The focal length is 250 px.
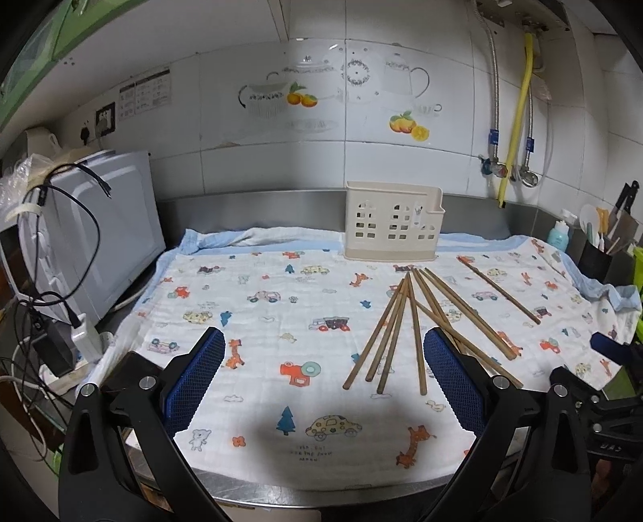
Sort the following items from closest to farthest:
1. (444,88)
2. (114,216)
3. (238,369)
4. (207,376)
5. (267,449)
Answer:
1. (207,376)
2. (267,449)
3. (238,369)
4. (114,216)
5. (444,88)

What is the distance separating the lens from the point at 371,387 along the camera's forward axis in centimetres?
23.7

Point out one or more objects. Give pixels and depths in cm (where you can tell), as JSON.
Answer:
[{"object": "white microwave", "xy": [105, 233]}, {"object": "cartoon-print cloth", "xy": [281, 305], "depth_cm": 35.8}, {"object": "beige perforated utensil holder", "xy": [393, 226], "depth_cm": 44.5}]

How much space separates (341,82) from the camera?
16.94 inches

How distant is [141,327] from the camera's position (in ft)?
0.920

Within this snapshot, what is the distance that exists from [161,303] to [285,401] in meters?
0.272

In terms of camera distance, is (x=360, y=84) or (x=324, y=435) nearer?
(x=324, y=435)

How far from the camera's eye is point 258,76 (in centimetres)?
41.2

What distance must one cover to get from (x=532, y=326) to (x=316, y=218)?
19.25 inches

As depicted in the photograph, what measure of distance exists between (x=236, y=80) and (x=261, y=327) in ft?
1.648

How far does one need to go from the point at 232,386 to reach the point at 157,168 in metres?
0.545

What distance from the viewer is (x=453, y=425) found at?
0.182m

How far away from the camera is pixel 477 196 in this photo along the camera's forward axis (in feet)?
1.860

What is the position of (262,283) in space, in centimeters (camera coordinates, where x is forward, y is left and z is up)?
(40.5, 10.3, -4.0)

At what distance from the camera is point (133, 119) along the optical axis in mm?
408

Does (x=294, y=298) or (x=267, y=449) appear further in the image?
(x=294, y=298)

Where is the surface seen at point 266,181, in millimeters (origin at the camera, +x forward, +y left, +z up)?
(530, 130, 177)

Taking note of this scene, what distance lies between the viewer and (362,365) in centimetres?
26.4
